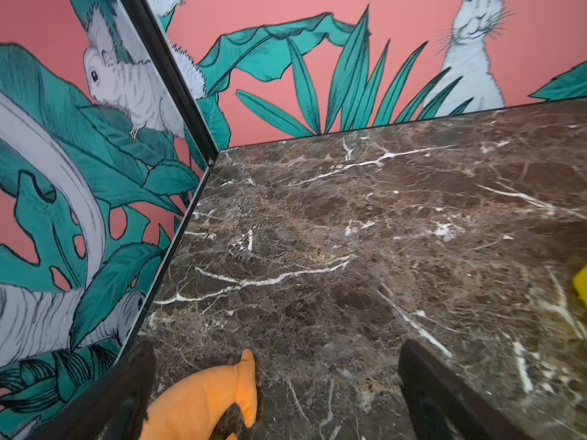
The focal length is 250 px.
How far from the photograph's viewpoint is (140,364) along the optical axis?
8.3 cm

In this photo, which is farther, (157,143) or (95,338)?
(157,143)

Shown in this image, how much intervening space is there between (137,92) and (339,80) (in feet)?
1.217

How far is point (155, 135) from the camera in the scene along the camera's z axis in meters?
0.449

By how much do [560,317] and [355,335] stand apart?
0.188m

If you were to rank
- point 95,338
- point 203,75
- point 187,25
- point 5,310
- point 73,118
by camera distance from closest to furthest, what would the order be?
1. point 5,310
2. point 73,118
3. point 95,338
4. point 187,25
5. point 203,75

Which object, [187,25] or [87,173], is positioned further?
[187,25]

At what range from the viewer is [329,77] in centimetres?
47.3

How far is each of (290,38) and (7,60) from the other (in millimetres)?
385

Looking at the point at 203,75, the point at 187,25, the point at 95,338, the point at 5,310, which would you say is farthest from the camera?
the point at 203,75

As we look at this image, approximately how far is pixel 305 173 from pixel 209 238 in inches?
7.96

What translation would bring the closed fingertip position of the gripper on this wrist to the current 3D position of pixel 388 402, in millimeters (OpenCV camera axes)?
(93, 107, 141)

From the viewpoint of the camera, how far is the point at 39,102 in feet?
0.875

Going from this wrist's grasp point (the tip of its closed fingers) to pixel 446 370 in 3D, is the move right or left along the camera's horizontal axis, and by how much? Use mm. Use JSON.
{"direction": "right", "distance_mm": 53}

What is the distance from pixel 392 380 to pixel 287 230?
0.216m

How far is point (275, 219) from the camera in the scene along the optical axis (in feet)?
1.314

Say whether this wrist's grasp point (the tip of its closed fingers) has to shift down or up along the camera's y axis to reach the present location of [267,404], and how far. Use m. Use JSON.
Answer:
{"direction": "down", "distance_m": 0.125}

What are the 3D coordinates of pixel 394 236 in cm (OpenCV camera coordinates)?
(13.3, 2.0, 34.0)

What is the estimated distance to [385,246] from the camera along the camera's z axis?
332 mm

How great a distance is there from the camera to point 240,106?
0.528 metres

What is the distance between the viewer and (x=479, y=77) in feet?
1.489

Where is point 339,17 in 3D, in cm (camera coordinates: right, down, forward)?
(7.6, -31.5, 40.8)

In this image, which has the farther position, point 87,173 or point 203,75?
point 203,75

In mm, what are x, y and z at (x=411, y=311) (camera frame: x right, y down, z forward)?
(126, 93, 279)

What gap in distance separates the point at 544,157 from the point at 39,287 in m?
0.666

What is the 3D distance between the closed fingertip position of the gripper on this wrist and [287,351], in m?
0.203

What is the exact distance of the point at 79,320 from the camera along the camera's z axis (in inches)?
11.90
